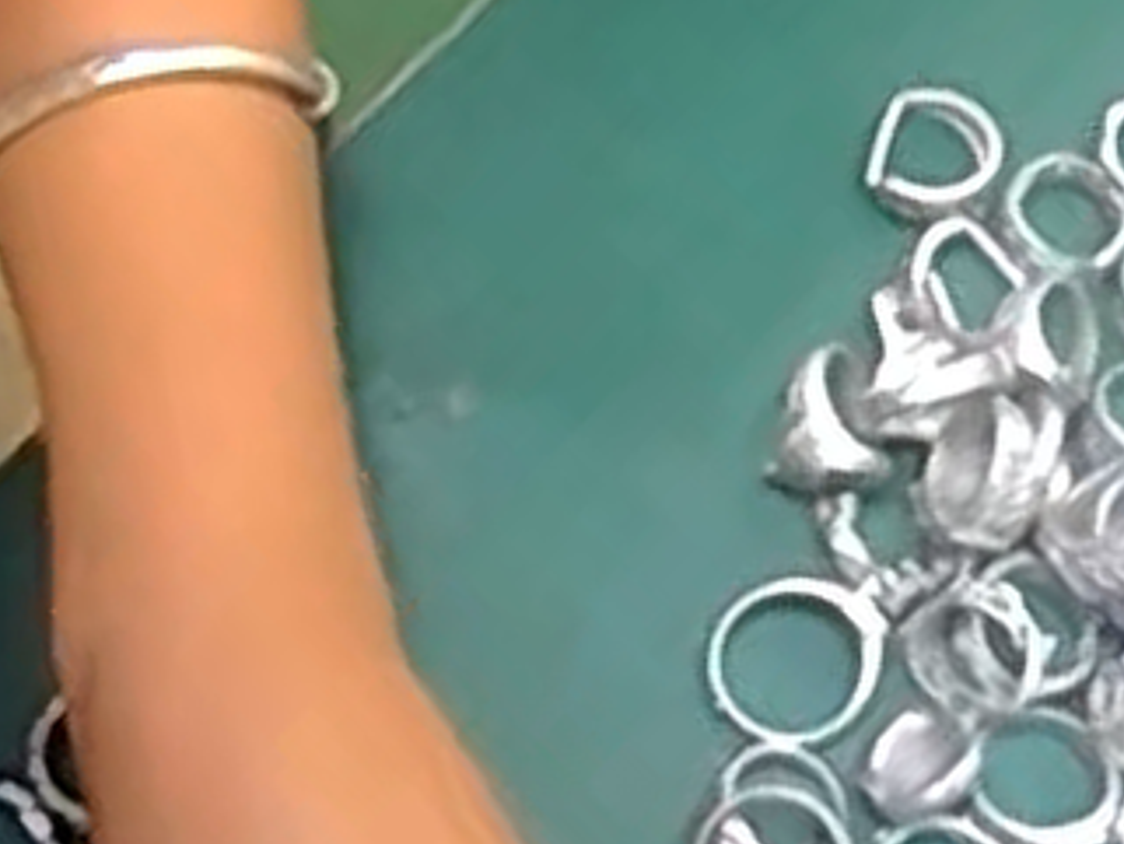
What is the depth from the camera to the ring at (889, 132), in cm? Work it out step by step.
Edges: (866, 151), (1005, 151)
Real span across the view ≈ 2.4 cm
Span in pixels = 1005 − 866 = 139 px
Focal length ≈ 2360 px
Distance from the camera = focal length × real span ÷ span in pixels = 2360 × 2.4 ÷ 139 = 40.7 cm
